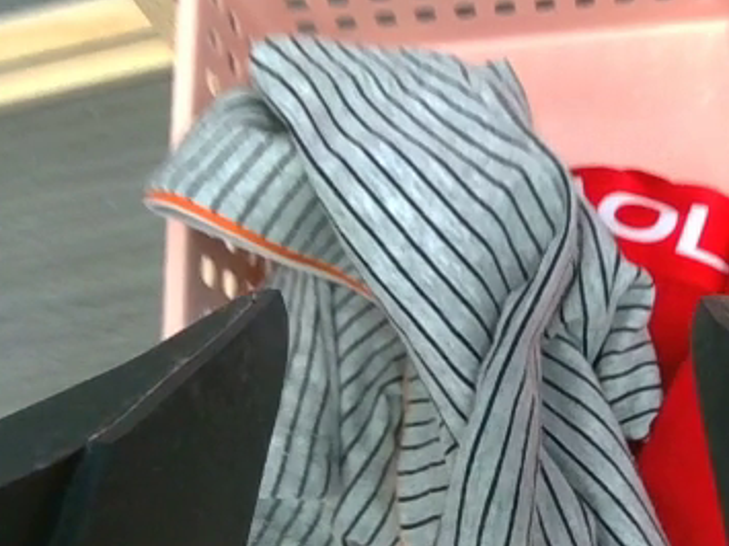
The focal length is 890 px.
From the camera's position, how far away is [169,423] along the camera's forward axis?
0.347ft

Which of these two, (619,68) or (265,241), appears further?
(619,68)

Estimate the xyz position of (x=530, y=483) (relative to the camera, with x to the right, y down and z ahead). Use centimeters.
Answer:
(3.8, 4.7, 19.9)

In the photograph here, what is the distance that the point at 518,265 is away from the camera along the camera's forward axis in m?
0.205

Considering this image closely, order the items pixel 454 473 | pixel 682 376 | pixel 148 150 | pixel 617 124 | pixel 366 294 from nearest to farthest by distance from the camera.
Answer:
pixel 454 473
pixel 682 376
pixel 366 294
pixel 617 124
pixel 148 150

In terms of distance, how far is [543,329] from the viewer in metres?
0.208

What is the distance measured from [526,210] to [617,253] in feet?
0.121

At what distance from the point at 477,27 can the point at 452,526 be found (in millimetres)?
197

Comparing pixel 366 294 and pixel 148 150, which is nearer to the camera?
pixel 366 294

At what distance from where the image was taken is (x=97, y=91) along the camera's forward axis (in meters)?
0.365

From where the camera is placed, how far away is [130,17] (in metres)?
0.320

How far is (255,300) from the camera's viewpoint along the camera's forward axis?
0.143 metres

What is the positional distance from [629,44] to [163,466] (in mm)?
276

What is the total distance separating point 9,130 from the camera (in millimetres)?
368

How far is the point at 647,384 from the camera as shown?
228 millimetres

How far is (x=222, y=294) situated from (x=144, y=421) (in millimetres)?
170

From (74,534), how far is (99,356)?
0.261 metres

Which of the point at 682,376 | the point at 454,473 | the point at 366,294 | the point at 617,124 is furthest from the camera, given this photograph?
the point at 617,124

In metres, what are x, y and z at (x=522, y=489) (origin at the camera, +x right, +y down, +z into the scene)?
(0.035, 0.048, 0.197)

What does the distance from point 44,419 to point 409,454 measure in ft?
0.500

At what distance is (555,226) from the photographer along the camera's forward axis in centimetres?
20.6

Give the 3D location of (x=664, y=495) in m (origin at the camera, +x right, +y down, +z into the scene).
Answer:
(0.077, 0.057, 0.223)
